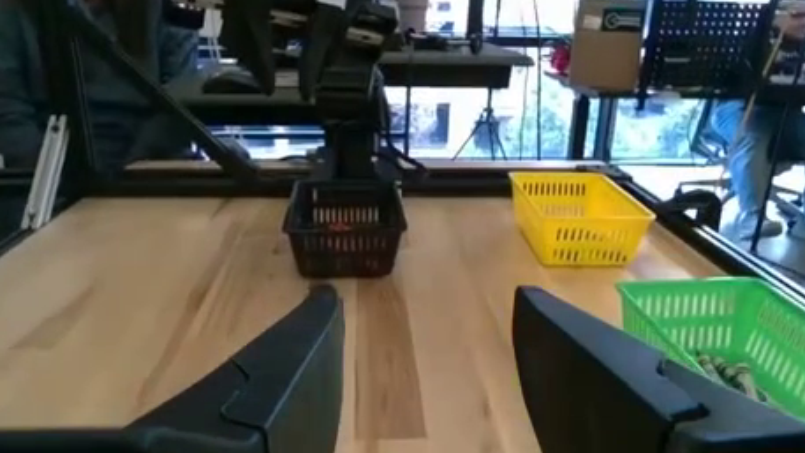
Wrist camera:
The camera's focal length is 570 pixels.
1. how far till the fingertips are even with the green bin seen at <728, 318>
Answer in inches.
approx. 10.6in
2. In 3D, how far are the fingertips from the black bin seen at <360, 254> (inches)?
approx. 16.5in
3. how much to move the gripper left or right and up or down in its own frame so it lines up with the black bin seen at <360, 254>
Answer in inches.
left by 1.3in, down by 6.5in
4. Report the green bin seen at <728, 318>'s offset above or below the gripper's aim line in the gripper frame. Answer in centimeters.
down by 16.5cm
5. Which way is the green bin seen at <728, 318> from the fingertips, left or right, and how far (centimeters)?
right by 24.2cm
